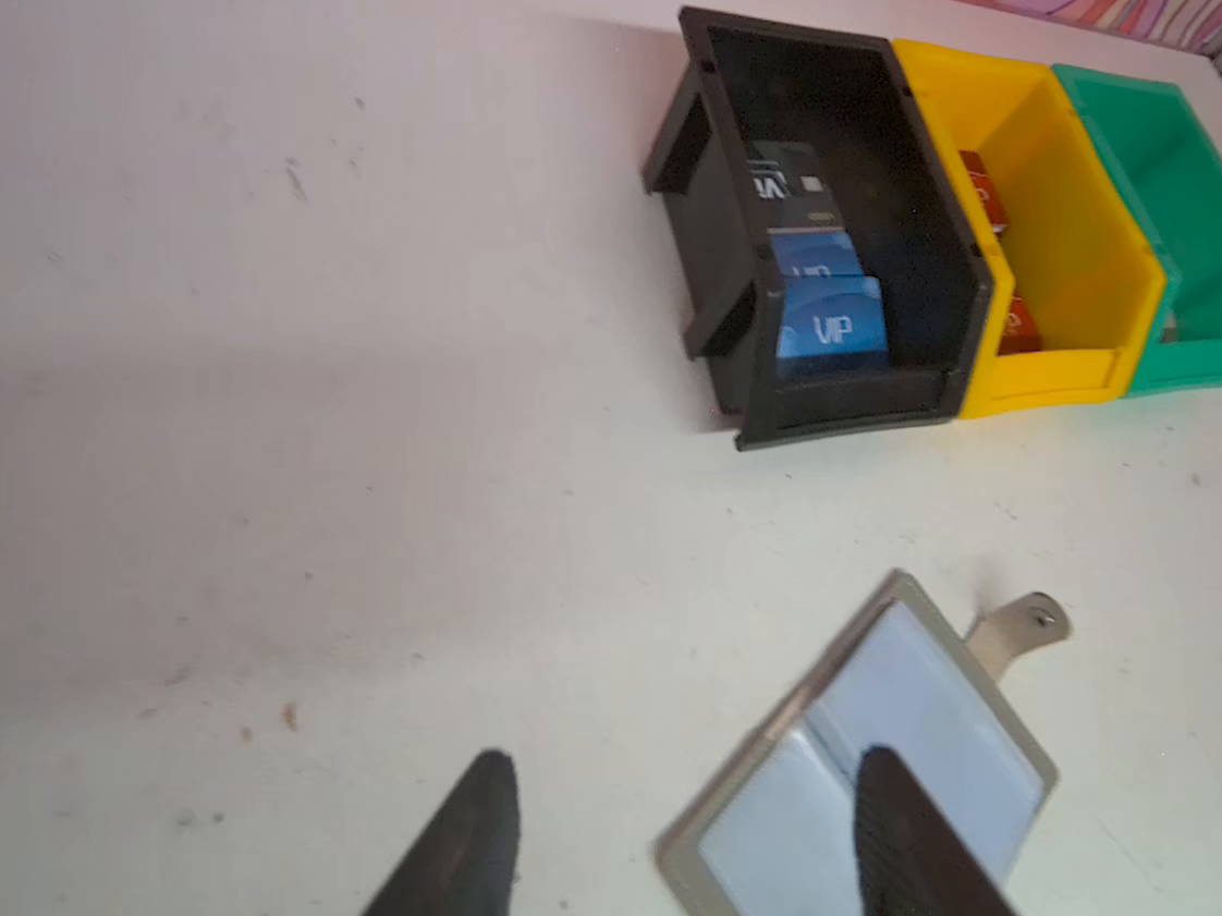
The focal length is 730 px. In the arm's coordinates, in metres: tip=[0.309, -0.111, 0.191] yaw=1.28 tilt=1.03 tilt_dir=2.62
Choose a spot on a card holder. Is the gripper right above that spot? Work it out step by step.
Card holder: pixel (777, 871)
Spot straight below the gripper: (480, 825)
Error right in the image ≈ 0.105 m
Error up in the image ≈ -0.015 m
Image right, in the arm's axes = (cos(yaw), sin(yaw)) = (cos(1.28), sin(1.28)) = (0.287, 0.958)
Image up, in the arm's axes = (-sin(yaw), cos(yaw)) = (-0.958, 0.287)
Move = error right × image right + error up × image up = 0.105 × (0.287, 0.958) + (-0.015) × (-0.958, 0.287) = (0.045, 0.096) m
New position = tip + move = (0.309, -0.111) + (0.045, 0.096) = (0.354, -0.015) m
Distance to move = √(0.045² + 0.096²) = 0.106 m
Lined up (within 0.02 m)? 0.106 ≥ 0.02, so no
